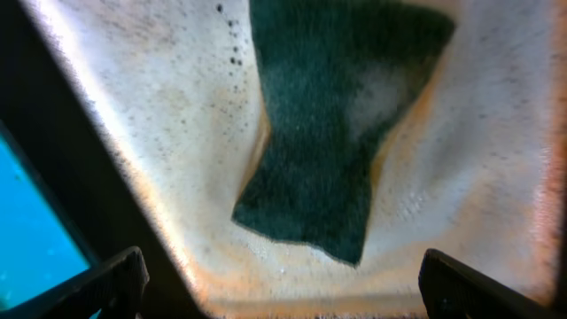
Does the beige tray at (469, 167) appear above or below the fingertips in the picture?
Above.
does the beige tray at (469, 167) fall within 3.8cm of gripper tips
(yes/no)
No.
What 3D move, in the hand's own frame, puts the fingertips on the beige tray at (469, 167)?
6.9cm to the right, 2.5cm up, 2.2cm forward.
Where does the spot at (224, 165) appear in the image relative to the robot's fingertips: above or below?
Above.
